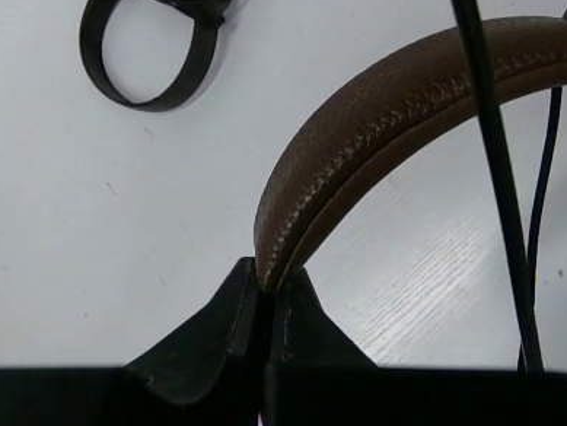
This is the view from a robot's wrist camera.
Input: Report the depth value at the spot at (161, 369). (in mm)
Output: Around 79 millimeters.
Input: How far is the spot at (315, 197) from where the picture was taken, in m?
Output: Somewhere near 0.105 meters.
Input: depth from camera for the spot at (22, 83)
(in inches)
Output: Estimated at 23.2 inches.
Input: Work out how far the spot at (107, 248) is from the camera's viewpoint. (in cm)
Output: It's 52.7 centimeters away.
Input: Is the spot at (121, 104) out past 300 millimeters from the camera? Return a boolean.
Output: True
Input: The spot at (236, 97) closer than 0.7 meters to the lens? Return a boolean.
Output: True
